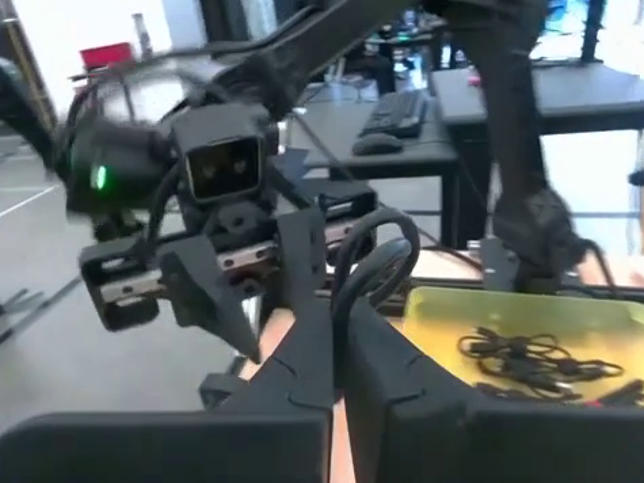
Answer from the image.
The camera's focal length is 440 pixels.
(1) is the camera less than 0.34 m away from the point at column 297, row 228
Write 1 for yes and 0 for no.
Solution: 1
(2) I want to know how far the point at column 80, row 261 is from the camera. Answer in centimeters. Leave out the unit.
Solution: 22.9
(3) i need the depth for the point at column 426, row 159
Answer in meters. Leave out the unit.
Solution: 0.994
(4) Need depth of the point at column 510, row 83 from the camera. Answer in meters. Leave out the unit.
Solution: 0.429
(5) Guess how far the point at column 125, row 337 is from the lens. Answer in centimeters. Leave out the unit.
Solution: 189.8
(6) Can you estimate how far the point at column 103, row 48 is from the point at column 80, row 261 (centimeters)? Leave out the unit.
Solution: 509.2
